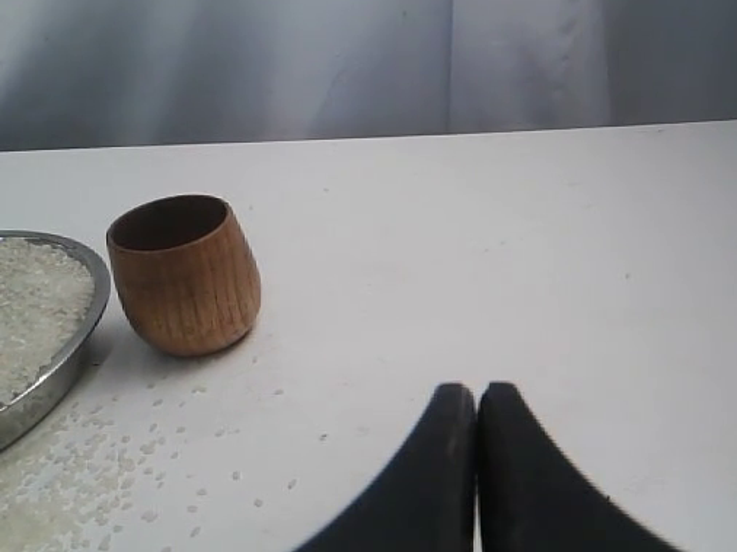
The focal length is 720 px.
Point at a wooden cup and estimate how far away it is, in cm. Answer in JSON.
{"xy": [185, 274], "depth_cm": 38.3}
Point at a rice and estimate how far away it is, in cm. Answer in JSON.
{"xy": [47, 289], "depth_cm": 42.5}
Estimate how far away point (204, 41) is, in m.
0.851
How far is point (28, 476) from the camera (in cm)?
35.0
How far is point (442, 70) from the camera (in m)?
0.850
